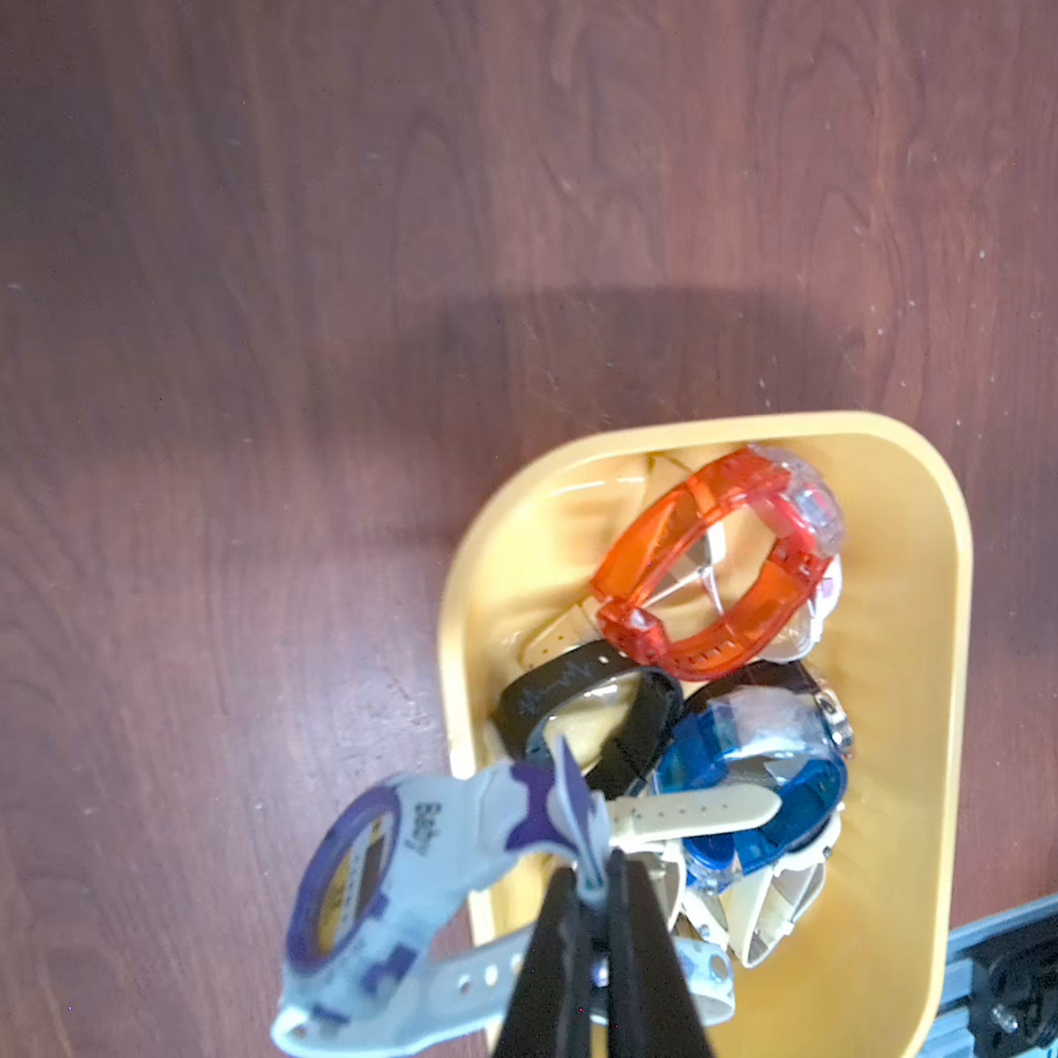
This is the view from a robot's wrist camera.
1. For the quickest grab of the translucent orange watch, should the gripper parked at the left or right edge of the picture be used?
right
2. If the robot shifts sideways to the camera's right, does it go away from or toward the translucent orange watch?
toward
